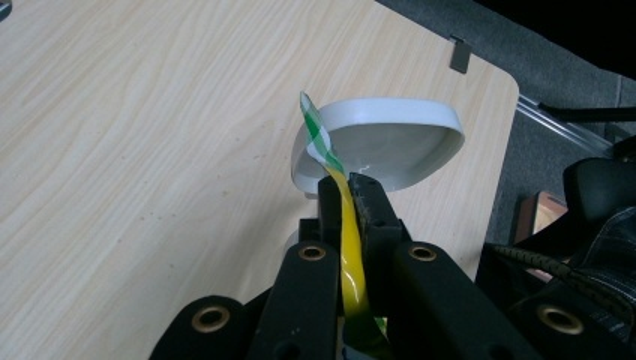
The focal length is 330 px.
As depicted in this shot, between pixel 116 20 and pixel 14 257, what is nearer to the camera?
pixel 14 257

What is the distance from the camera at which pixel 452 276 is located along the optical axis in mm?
63

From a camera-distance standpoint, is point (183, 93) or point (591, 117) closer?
point (183, 93)

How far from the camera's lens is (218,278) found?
25.7cm

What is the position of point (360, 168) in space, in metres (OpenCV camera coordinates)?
(0.023, -0.006, 0.175)

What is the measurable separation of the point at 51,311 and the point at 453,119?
286 millimetres

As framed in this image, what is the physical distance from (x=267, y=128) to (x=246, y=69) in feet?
0.226

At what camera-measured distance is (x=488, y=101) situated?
0.381 meters

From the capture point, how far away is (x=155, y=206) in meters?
0.266

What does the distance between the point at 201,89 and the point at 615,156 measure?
1.643 meters

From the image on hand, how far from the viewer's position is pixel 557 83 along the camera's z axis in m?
1.400

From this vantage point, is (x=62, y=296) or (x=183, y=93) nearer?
(x=62, y=296)

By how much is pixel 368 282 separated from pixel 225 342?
0.040 meters

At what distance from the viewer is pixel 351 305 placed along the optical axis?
7.5cm

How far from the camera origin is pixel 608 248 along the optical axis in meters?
0.224

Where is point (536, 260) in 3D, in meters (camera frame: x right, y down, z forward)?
(0.180, 0.066, 0.267)

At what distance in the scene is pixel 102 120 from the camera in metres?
0.281
